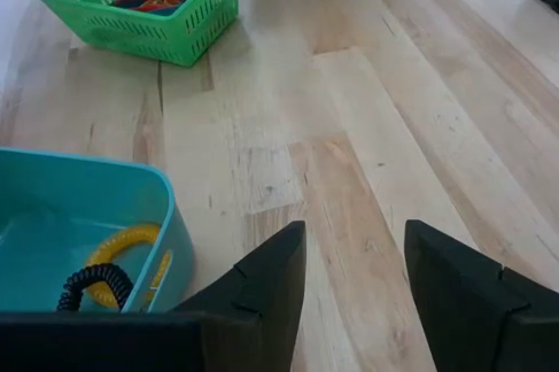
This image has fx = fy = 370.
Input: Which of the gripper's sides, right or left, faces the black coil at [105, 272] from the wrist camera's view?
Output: Left
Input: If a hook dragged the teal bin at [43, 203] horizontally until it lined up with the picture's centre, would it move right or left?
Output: Right
